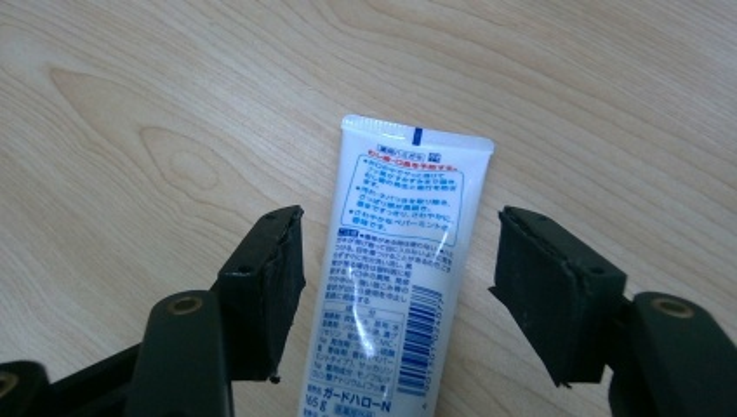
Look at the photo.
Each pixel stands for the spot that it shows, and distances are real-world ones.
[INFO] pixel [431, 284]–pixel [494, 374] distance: 4.7 cm
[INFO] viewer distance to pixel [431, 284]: 12.3 cm
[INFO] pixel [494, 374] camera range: 13.8 cm
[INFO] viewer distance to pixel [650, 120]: 15.8 cm
